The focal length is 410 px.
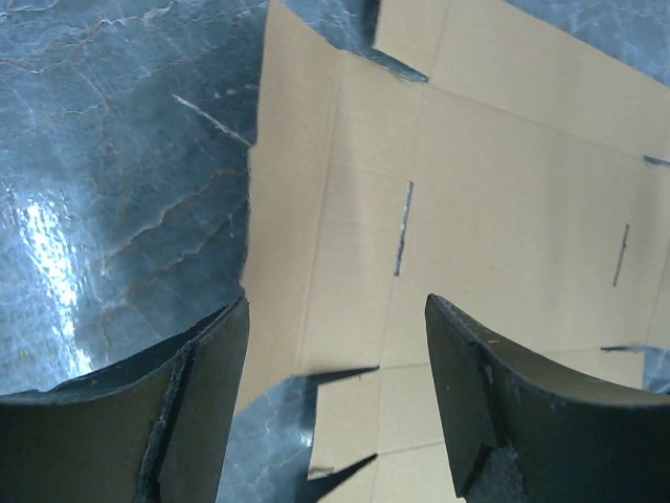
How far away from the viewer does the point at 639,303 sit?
41.4 cm

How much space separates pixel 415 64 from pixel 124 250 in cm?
19.0

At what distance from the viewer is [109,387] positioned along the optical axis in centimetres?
6.9

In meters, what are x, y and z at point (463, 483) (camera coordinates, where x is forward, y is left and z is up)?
(0.105, -0.032, -0.060)

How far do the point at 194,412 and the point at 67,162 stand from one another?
13.6 centimetres

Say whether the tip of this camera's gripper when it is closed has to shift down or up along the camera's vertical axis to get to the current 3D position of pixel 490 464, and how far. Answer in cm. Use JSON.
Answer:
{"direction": "down", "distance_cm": 2.6}

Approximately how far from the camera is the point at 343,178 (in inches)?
9.21

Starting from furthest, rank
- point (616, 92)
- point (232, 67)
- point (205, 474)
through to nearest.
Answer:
point (616, 92), point (232, 67), point (205, 474)

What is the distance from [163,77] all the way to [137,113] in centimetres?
2.0

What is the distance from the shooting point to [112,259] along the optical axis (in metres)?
0.187

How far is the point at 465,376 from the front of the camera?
0.103 meters

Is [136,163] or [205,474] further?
[136,163]

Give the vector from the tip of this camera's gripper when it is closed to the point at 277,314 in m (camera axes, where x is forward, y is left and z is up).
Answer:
(0.072, 0.032, -0.015)

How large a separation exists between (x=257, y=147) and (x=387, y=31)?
0.107 m

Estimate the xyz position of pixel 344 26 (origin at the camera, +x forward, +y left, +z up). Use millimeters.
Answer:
(218, -2, 121)

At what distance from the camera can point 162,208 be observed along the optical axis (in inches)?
7.59

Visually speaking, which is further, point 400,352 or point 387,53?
point 400,352

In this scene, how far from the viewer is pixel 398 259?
26.2cm

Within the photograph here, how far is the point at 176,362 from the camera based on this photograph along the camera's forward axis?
0.284ft

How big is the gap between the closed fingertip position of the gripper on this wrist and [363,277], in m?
0.104

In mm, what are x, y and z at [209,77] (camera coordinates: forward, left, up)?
(192, 62, 83)

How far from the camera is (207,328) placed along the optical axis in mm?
110

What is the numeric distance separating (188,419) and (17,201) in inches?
5.42

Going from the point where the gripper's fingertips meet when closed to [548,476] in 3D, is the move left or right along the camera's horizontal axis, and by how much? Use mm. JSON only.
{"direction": "right", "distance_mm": 35}

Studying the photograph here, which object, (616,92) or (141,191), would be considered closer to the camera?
(141,191)

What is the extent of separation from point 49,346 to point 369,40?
22.1 cm

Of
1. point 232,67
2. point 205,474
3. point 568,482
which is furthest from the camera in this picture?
point 232,67
